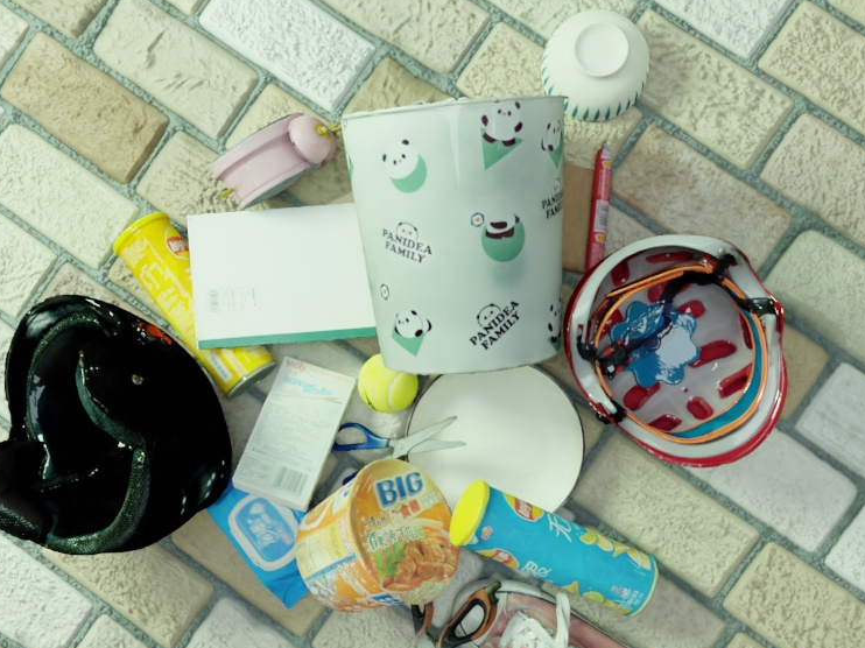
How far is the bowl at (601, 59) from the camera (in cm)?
114.2
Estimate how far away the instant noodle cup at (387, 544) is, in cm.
110.6
